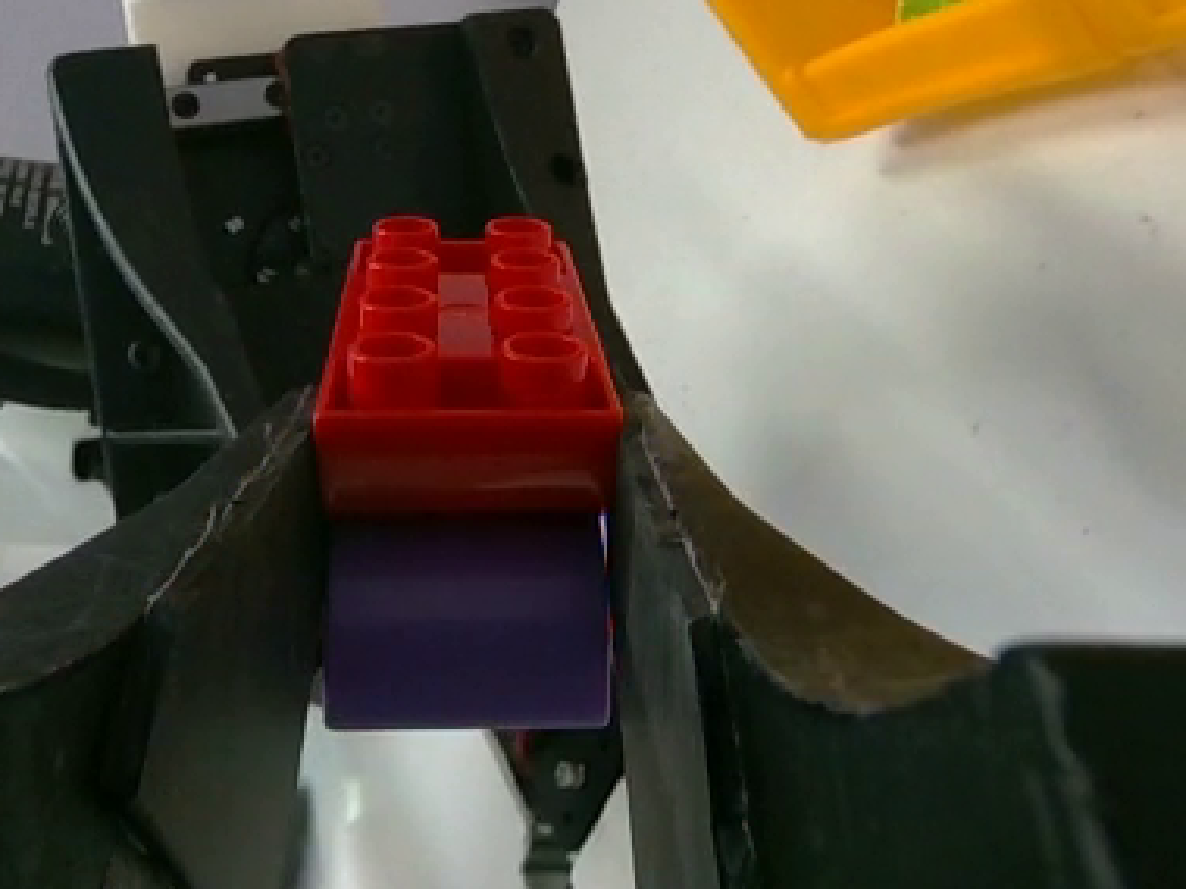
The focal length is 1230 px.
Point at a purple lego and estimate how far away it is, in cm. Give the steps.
Position in the image: (467, 621)
Endpoints: (467, 518), (467, 724)
Size in pixels = 724 - 518 = 206 px
Real size ≈ 2.2 cm
Distance from the camera = focal length * real size / size in pixels = 1230 * 2.2 / 206 = 13.1 cm
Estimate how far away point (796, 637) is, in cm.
7.6
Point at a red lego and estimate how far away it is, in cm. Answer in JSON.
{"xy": [467, 402], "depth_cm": 13.8}
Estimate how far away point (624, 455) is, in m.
0.118
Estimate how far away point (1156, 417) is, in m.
0.304
